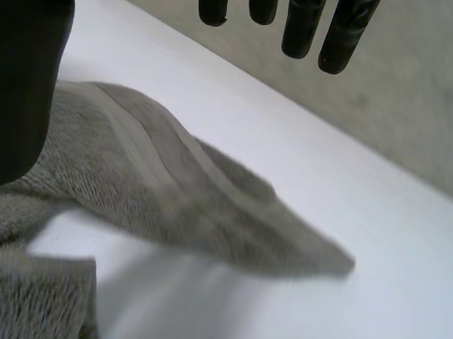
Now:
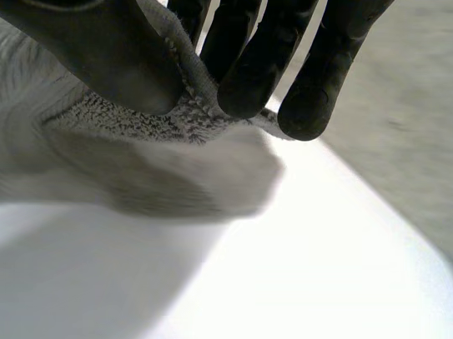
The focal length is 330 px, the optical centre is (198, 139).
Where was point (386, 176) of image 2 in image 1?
out of view
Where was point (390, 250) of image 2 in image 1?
out of view
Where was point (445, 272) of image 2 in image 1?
out of view
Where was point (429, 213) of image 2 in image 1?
out of view
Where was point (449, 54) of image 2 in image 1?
out of view
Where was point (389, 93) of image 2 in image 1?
out of view
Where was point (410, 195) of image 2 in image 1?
out of view
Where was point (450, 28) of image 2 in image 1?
out of view
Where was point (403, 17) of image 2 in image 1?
out of view
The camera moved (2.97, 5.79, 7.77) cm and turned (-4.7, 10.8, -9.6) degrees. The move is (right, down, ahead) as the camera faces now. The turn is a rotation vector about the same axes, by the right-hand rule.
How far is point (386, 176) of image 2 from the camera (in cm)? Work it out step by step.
In image 1: out of view, so can't triangulate
Depth by eye ≈ 59.4 cm
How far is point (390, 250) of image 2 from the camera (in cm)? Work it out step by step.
In image 1: out of view, so can't triangulate
Depth by eye ≈ 43.4 cm
